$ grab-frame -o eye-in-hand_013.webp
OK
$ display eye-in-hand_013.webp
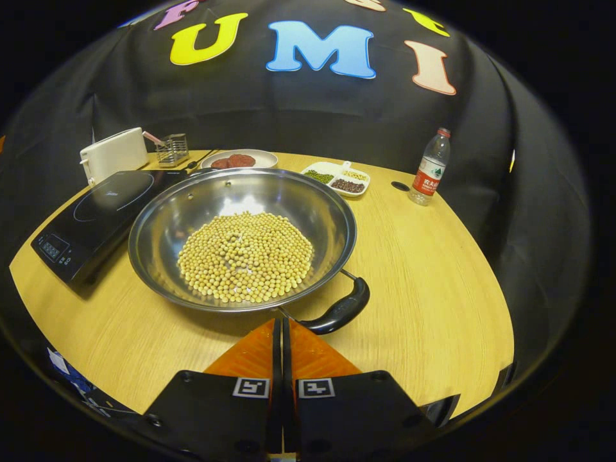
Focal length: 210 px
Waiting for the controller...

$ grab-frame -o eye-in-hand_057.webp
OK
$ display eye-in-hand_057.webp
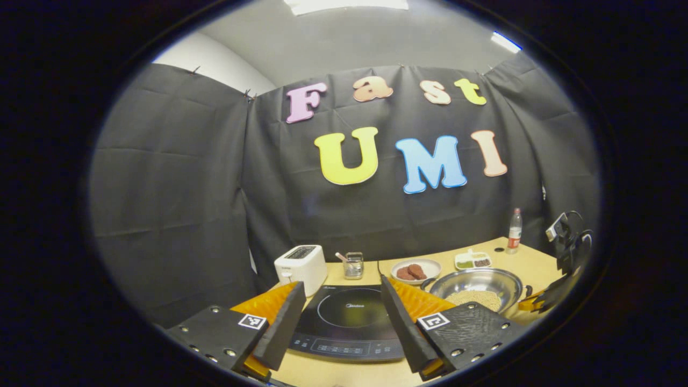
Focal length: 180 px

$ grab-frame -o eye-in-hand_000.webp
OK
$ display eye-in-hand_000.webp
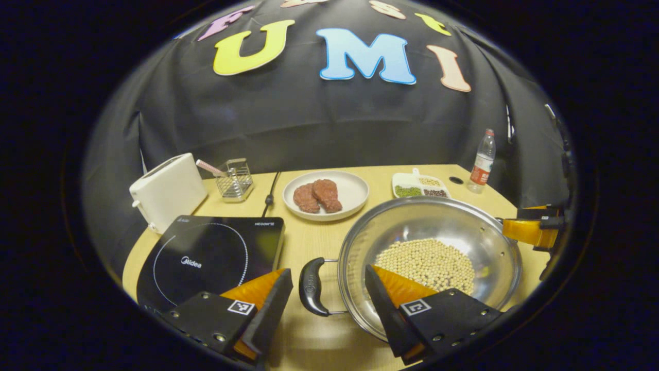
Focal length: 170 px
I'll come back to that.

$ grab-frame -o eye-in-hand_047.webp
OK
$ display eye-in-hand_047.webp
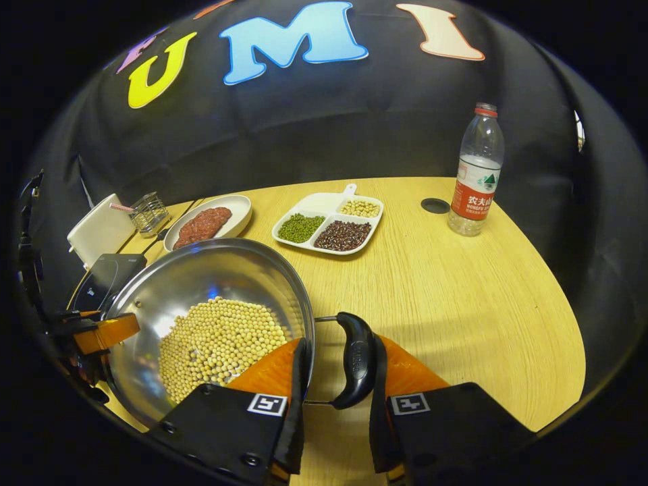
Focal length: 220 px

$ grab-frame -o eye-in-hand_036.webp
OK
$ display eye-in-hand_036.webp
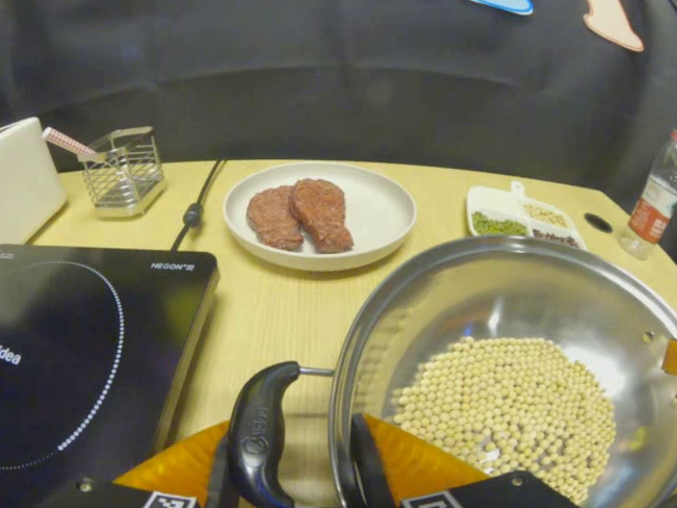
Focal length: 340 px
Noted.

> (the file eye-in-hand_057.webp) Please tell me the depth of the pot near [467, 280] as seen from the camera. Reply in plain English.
Along the camera's viewing axis, the pot near [467, 280] is 0.386m out.
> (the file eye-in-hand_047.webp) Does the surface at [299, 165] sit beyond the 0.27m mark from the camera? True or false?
True.
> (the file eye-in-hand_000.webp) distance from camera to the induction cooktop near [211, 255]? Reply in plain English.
Relative to the camera, the induction cooktop near [211, 255] sits at a depth of 0.184m.
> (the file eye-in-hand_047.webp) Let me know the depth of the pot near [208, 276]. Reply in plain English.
Along the camera's viewing axis, the pot near [208, 276] is 0.243m out.
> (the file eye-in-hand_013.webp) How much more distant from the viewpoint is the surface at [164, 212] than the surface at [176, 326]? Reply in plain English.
The depth gap between the surface at [176, 326] and the farther surface at [164, 212] is 0.072m.
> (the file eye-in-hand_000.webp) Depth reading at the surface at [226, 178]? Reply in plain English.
The range from the camera to the surface at [226, 178] is 0.421m.
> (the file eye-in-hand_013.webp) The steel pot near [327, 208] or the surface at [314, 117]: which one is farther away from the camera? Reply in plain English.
From the camera's viewpoint, the farther of the steel pot near [327, 208] and the surface at [314, 117] is the surface at [314, 117].
